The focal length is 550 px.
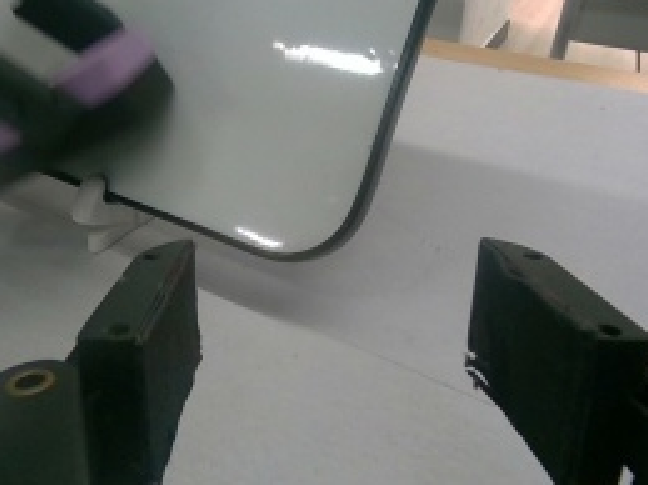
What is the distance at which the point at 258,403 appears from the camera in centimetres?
18.5

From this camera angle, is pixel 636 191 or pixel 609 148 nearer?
pixel 636 191

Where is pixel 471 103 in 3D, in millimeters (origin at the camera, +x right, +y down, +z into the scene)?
(97, -92, 370)

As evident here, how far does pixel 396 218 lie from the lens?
0.270 metres

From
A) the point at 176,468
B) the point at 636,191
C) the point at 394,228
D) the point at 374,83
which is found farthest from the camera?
the point at 636,191

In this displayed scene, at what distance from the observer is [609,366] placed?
0.233 ft

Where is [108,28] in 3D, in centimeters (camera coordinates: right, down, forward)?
(-9.0, -8.9, 22.2)

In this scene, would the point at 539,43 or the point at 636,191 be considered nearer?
the point at 636,191

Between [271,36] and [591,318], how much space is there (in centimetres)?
17.4

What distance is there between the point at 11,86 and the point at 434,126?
246 millimetres

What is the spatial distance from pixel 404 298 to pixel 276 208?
66 mm

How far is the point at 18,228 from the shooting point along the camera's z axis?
260 millimetres

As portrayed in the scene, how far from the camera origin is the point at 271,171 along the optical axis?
0.208 meters

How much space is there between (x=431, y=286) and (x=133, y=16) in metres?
0.177

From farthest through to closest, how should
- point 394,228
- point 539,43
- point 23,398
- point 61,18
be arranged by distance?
point 539,43
point 394,228
point 61,18
point 23,398

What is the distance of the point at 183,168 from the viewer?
222 millimetres

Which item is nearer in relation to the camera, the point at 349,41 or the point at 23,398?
the point at 23,398

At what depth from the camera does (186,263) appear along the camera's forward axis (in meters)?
0.093

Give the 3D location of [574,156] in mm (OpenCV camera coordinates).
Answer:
(142, -49, 320)

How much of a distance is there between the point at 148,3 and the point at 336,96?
10.4 cm

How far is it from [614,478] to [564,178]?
251 millimetres

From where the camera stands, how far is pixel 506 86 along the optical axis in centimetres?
39.2

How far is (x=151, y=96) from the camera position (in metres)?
0.204
